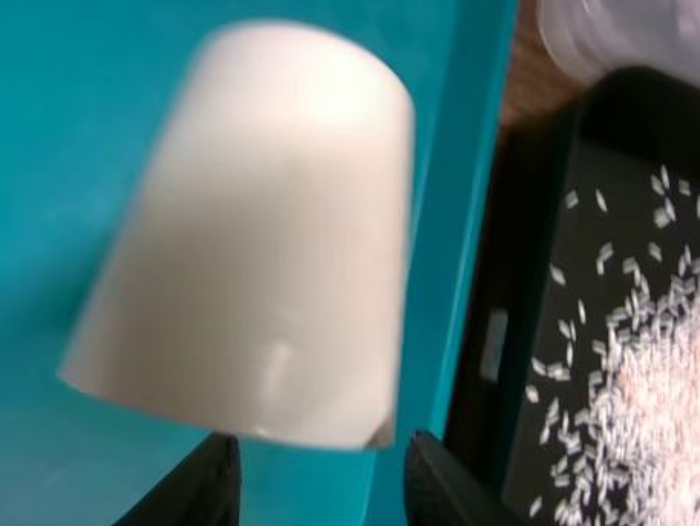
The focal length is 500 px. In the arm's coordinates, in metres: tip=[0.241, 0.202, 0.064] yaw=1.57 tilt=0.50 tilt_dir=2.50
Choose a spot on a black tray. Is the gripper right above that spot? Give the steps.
Black tray: at (647, 123)
Where the gripper would land: (255, 375)
Error right in the picture ≈ 0.137 m
Error up in the picture ≈ 0.087 m
Picture right, in the arm's axes = (cos(yaw), sin(yaw)) = (cos(1.57), sin(1.57)) = (0.001, 1.000)
Picture up, in the arm's axes = (-sin(yaw), cos(yaw)) = (-1.000, 0.001)
Move = error right × picture right + error up × picture up = 0.137 × (0.001, 1.000) + 0.087 × (-1.000, 0.001) = (-0.087, 0.137) m
New position = tip + move = (0.241, 0.202) + (-0.087, 0.137) = (0.154, 0.339) m
Distance to move = √((-0.087)² + 0.137²) = 0.162 m
Lined up (within 0.02 m)? 0.162 ≥ 0.02, so no
